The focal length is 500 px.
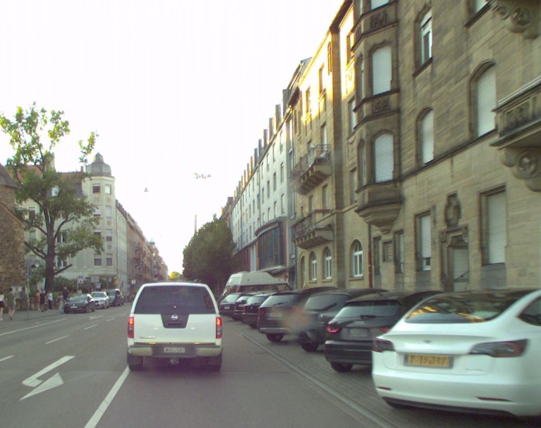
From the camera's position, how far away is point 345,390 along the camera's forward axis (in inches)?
303

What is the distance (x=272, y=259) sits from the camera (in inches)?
1846

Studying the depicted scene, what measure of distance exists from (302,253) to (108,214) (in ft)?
143

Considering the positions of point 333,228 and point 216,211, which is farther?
point 216,211

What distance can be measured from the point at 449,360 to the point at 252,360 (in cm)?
644

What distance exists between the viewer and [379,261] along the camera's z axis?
81.1 ft

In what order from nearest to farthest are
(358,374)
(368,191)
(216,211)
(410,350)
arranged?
(410,350) < (358,374) < (368,191) < (216,211)

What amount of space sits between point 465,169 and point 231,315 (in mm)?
12906

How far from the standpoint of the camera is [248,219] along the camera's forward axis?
6975 cm

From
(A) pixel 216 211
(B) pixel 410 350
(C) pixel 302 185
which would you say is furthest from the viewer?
(A) pixel 216 211

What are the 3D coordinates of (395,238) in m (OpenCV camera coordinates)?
(5.01, 1.15, 22.64)

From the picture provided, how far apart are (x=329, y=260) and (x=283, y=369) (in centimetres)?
2139

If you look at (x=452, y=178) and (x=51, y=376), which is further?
(x=452, y=178)

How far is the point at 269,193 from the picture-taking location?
54369 millimetres

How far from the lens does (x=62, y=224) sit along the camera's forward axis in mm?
59108

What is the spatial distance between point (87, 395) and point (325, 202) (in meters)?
26.1

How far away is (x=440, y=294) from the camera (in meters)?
6.91

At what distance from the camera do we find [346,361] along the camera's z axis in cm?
893

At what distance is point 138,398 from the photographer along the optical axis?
22.4ft

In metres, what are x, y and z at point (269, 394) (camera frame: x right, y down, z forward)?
(-0.03, 2.69, 7.46)

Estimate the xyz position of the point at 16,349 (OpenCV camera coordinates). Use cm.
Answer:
(-677, 349, 1209)

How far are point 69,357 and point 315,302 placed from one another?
6021mm

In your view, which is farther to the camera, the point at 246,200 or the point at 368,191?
the point at 246,200
